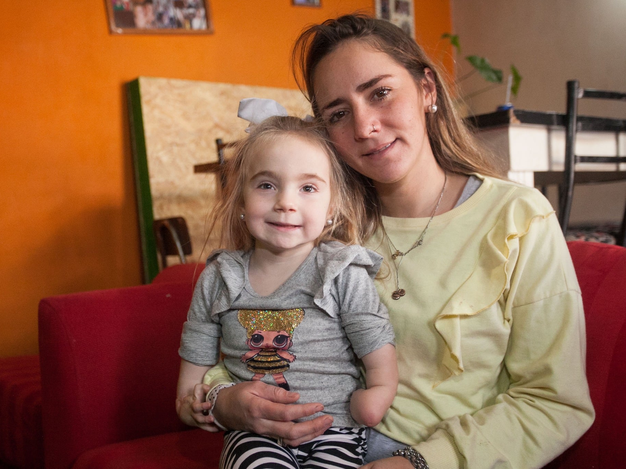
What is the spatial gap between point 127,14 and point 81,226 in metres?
1.20

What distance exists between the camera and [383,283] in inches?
46.1

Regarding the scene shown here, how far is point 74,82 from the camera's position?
3.05 m

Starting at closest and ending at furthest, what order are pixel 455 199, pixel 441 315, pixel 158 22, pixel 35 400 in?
pixel 441 315 < pixel 455 199 < pixel 35 400 < pixel 158 22

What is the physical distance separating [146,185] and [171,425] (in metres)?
1.93

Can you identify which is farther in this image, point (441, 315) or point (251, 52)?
point (251, 52)

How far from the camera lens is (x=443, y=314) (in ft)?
3.35

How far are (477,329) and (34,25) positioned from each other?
2819 mm

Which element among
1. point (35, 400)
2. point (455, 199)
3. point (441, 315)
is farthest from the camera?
point (35, 400)

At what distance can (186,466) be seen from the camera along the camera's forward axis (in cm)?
121

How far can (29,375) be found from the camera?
6.87ft

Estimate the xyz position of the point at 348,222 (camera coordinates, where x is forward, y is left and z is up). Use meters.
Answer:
(1.23, -0.08, 0.02)

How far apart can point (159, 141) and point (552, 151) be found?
200 centimetres

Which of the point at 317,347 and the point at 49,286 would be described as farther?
the point at 49,286

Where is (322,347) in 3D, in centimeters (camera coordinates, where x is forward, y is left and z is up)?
(107, -2, -21)

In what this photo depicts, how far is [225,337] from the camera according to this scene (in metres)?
1.14

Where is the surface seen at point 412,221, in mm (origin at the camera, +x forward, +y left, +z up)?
(1219, -209, 27)

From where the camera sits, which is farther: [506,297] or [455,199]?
[455,199]

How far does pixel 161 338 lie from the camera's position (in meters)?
1.49

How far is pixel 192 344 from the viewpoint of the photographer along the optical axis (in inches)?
45.7

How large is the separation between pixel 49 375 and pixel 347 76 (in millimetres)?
950

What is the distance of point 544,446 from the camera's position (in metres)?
0.94

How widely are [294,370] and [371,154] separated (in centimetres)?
45
